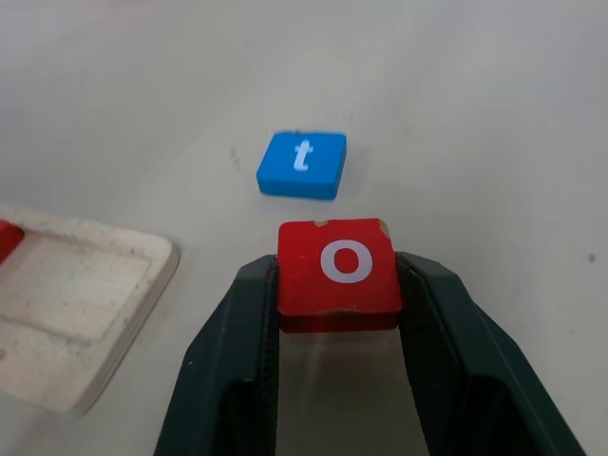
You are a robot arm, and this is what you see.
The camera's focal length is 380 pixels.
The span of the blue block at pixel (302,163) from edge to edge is 0.03 m.
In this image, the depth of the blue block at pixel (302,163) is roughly 0.14 m.
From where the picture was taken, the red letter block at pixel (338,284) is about 0.09 m away.
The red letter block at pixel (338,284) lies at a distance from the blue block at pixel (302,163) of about 0.06 m.
